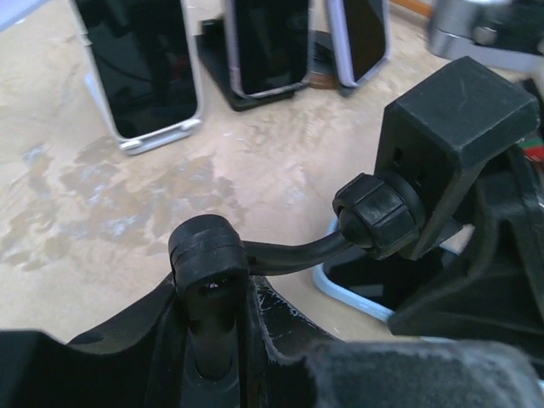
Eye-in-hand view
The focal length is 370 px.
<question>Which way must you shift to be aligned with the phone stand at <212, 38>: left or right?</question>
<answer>left</answer>
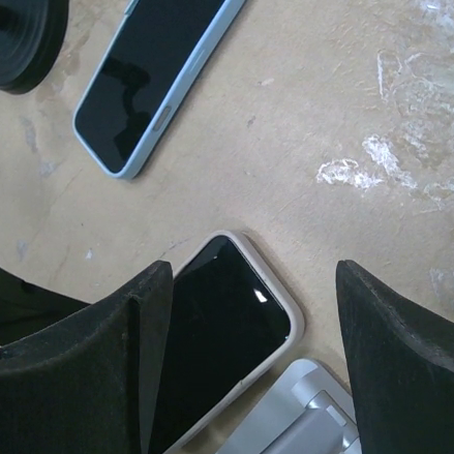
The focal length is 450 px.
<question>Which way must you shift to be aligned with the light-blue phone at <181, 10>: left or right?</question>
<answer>left</answer>
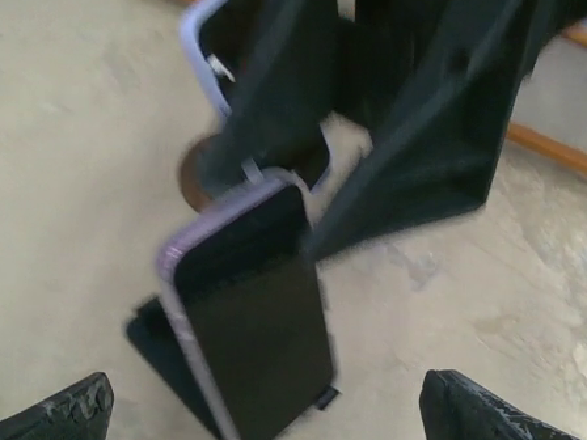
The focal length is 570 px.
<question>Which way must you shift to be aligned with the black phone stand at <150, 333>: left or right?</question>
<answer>left</answer>
